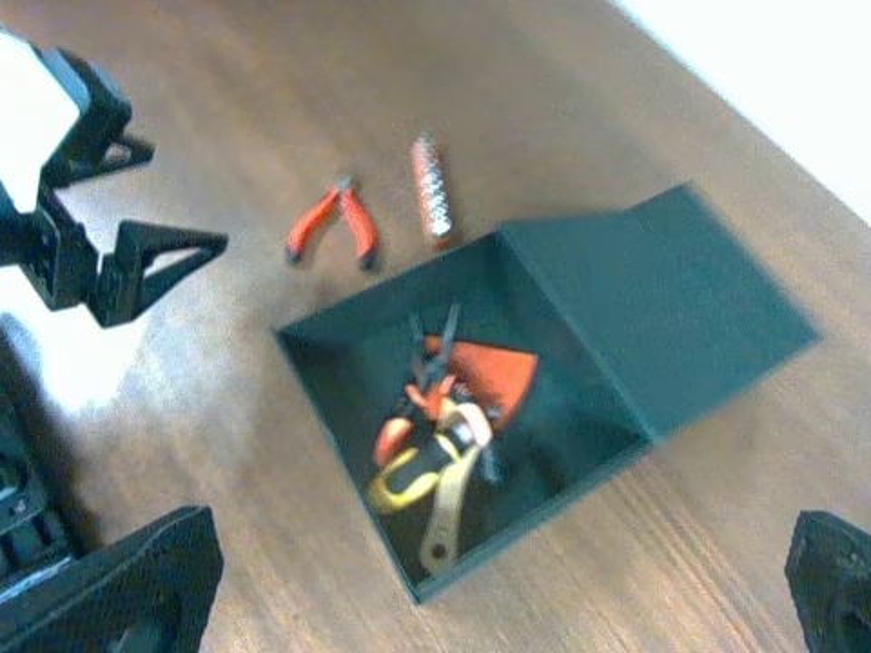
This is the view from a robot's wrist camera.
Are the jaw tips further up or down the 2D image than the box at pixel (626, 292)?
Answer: In the 2D image, the jaw tips appear further down.
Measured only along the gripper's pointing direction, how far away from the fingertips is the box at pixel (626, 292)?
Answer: Roughly 15.1 inches.
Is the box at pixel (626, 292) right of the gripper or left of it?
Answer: From what I can see, right.
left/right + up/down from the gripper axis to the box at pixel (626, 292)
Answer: Move the gripper 3.9 inches to the right and 4.2 inches down.
